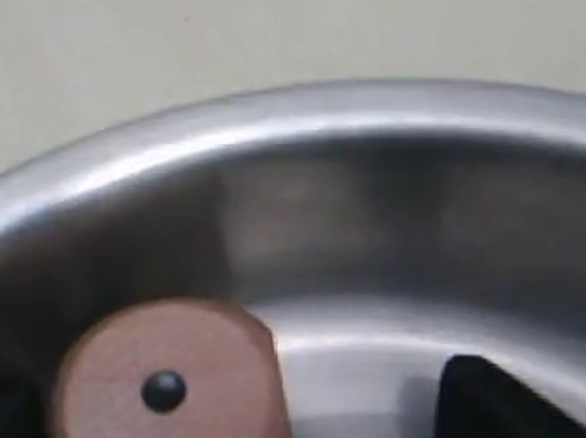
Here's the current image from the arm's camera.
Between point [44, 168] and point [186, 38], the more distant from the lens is point [186, 38].
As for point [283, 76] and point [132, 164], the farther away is point [283, 76].
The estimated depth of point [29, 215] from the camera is 10.9 cm.
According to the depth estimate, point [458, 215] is 12.8 cm from the camera.
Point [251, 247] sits 12.9 cm from the camera.
